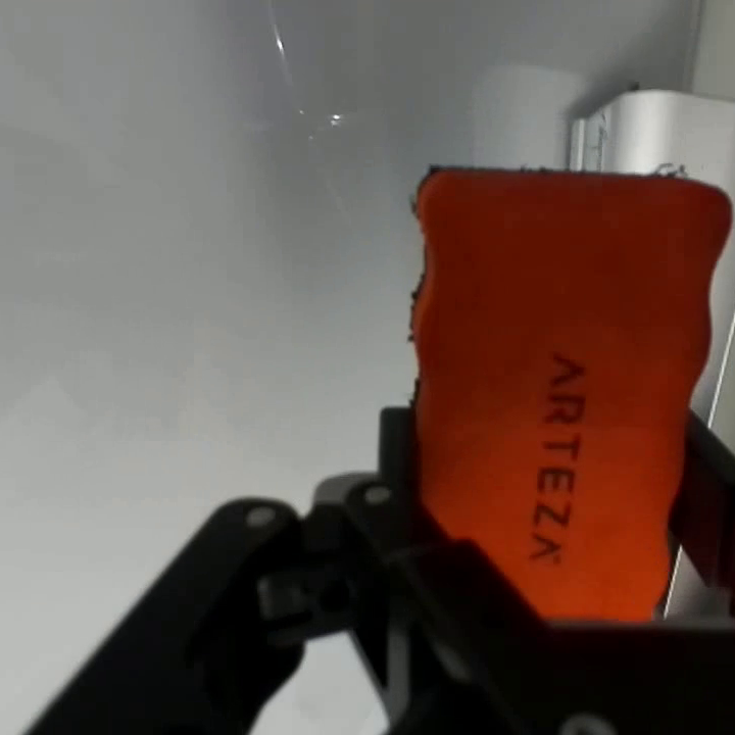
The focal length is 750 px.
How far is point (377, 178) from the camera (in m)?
0.218
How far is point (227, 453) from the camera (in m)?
0.214
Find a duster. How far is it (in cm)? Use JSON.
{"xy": [569, 306], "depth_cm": 13.7}
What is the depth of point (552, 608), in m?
0.153
